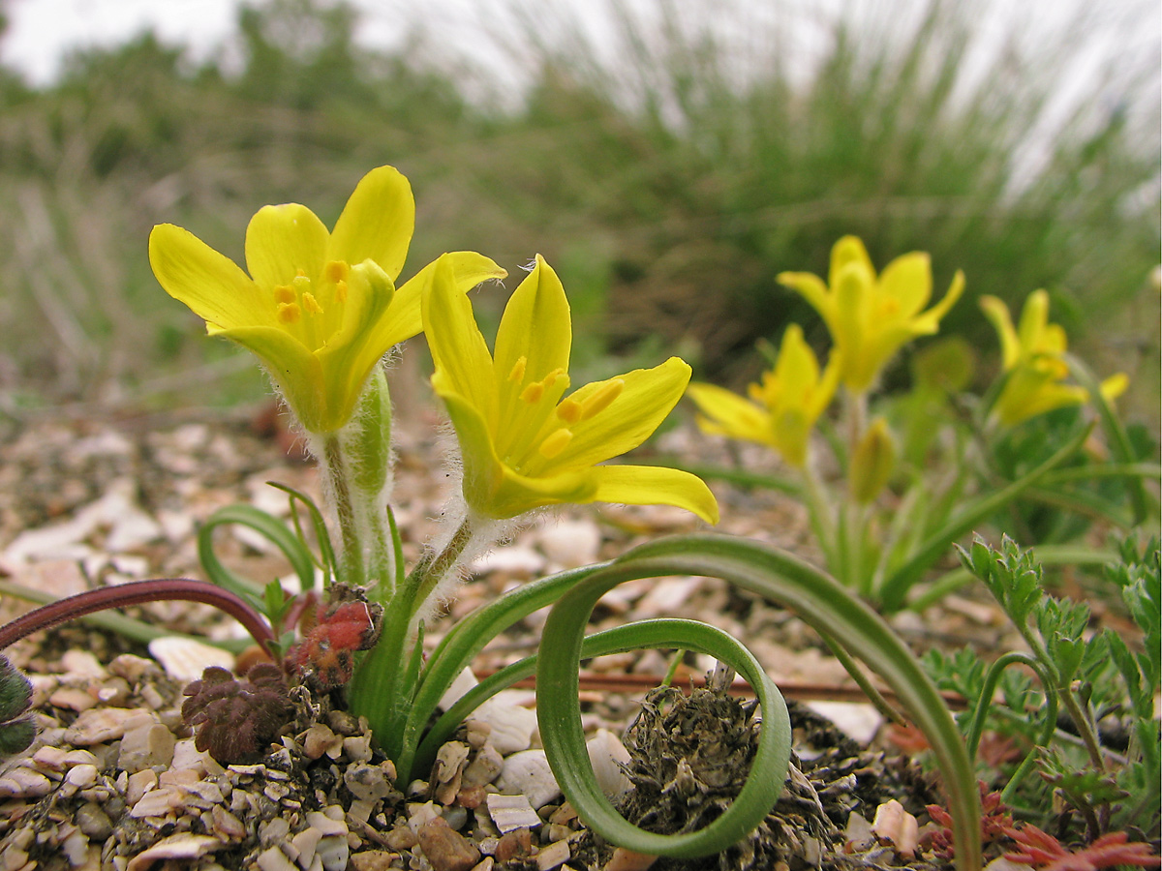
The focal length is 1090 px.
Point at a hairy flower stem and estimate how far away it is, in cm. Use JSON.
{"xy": [344, 513], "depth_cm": 8.1}
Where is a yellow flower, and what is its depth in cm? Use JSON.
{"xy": [313, 291], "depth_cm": 8.2}
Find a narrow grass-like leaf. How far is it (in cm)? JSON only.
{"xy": [571, 733], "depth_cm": 7.2}
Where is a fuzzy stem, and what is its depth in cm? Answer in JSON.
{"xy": [399, 645], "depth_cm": 7.7}
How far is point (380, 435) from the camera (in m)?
0.081
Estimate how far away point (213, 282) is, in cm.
7.7
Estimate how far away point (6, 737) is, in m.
0.073
